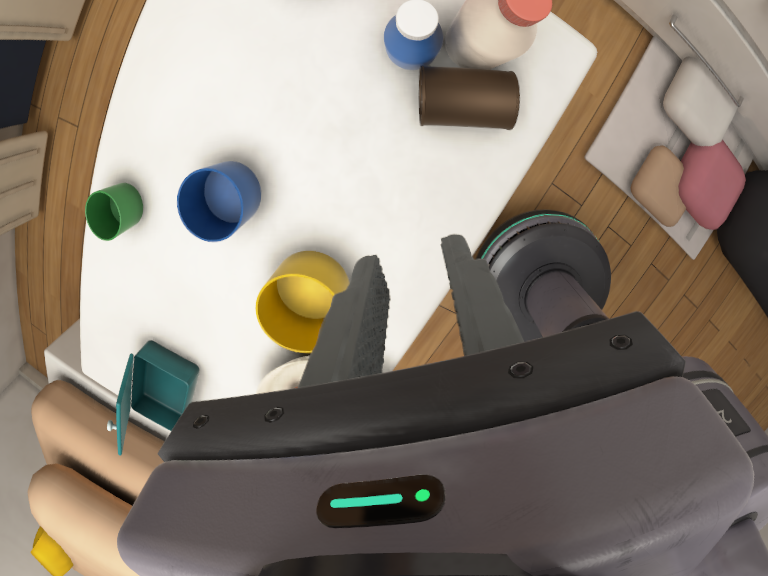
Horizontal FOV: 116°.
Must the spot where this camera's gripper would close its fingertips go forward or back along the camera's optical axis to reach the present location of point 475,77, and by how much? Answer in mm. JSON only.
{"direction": "forward", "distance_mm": 148}

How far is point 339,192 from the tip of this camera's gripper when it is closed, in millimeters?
297

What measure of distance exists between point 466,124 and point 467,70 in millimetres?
59

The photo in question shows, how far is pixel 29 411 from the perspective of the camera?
1.487 m

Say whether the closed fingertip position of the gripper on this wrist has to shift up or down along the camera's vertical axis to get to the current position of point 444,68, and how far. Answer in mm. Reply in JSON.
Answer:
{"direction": "up", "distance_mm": 215}

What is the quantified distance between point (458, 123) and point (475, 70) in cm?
6.1

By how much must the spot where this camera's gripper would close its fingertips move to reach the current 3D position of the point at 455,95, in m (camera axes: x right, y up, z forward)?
(0.056, 0.180, 0.152)

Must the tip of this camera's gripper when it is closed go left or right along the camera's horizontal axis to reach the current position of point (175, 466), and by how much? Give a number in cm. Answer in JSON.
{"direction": "left", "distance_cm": 5.8}

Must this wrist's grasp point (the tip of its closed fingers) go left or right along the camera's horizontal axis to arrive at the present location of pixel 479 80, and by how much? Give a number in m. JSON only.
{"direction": "right", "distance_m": 0.081}

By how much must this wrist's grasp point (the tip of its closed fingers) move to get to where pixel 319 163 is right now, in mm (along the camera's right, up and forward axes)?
(-93, 140, 252)

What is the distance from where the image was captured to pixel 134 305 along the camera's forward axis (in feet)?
1.777

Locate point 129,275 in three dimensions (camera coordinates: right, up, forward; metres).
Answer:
(-0.411, 0.020, 0.516)

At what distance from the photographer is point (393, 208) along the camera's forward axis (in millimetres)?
459

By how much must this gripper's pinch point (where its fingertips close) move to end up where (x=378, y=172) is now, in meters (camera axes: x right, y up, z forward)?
(-0.022, 0.128, 0.255)

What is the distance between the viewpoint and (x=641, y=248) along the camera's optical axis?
3.926 feet

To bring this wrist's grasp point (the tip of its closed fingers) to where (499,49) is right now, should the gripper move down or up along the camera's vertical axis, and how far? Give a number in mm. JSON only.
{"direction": "up", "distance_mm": 185}

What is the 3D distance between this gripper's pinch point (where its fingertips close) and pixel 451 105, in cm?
23.9

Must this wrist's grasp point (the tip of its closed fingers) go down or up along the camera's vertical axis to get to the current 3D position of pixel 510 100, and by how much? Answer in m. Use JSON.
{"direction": "up", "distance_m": 0.179}

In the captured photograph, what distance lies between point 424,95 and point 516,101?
0.094 m

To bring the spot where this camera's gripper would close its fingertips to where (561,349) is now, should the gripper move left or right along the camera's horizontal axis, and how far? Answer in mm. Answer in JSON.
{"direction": "right", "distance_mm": 19}
